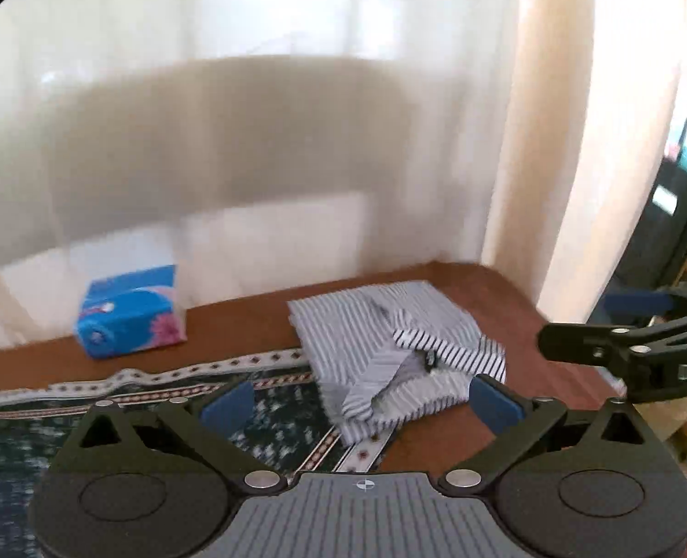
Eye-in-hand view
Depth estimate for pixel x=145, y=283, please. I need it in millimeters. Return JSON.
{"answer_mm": 364}
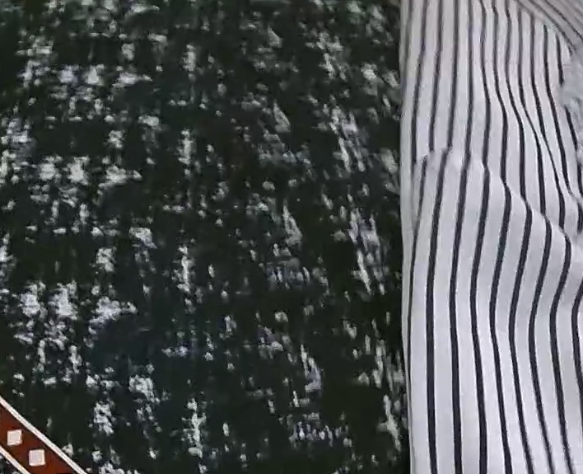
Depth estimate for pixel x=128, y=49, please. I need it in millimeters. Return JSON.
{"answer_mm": 242}
